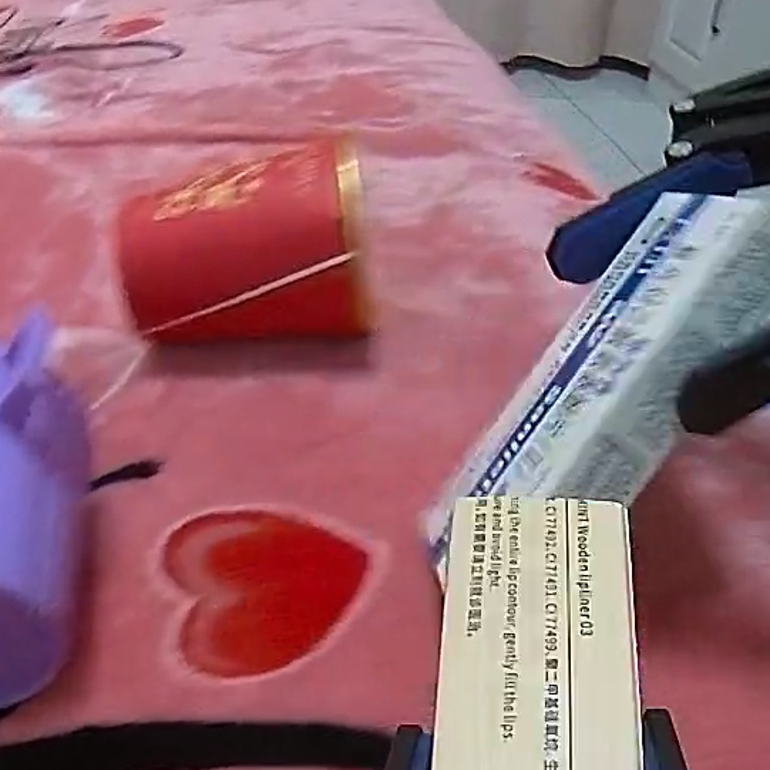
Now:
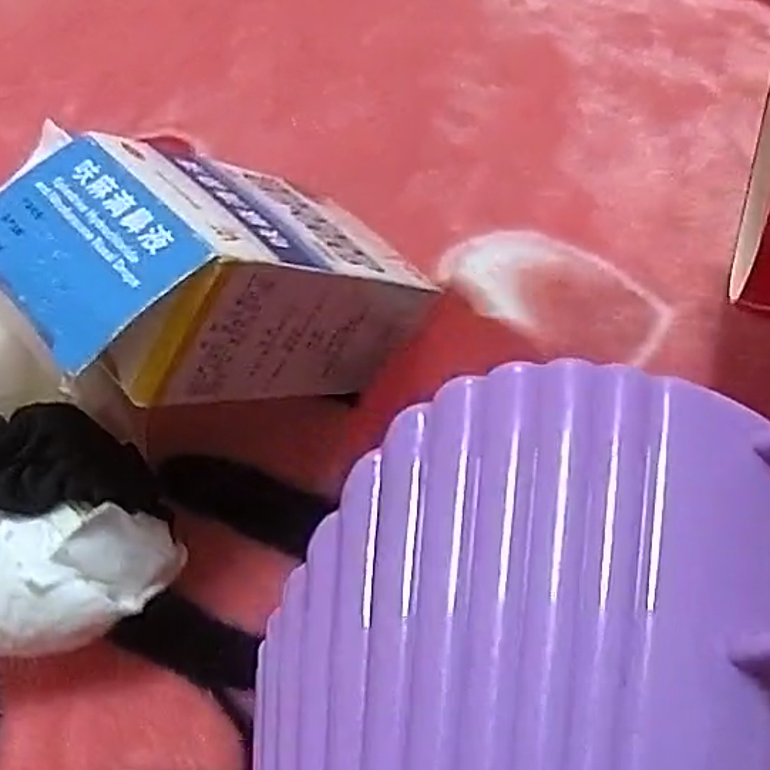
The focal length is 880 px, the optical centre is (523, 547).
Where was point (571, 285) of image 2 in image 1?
[88, 350]
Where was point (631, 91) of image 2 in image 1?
hidden
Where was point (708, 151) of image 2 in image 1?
hidden
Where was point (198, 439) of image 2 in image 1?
out of view
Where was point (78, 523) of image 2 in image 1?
out of view
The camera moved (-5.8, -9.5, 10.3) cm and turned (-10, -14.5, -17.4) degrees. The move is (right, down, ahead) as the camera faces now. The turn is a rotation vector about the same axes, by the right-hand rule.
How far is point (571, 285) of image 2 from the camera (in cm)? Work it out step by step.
Match in image 1: (88, 350)
Lens distortion: too large to triangulate
Estimated depth ≈ 18.3 cm
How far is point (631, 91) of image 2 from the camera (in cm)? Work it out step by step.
Match in image 1: hidden, so can't triangulate
Estimated depth ≈ 22.5 cm
